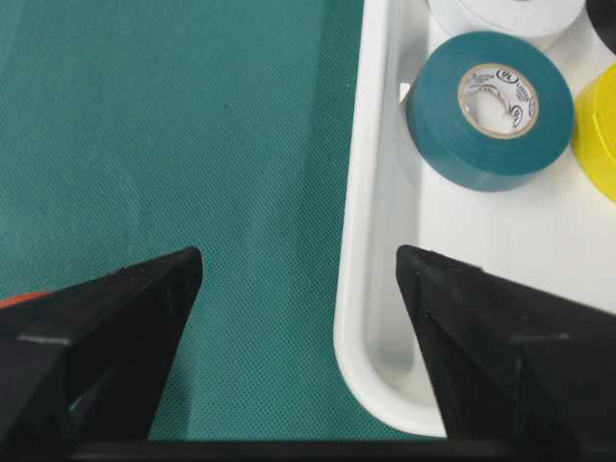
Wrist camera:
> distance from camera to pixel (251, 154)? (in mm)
263 millimetres
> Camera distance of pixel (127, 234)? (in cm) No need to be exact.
24 centimetres
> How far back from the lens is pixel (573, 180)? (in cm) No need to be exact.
28 centimetres
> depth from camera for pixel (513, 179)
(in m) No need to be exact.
0.26 metres
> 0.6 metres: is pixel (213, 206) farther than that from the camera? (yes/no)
no
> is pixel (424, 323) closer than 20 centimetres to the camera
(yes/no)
yes
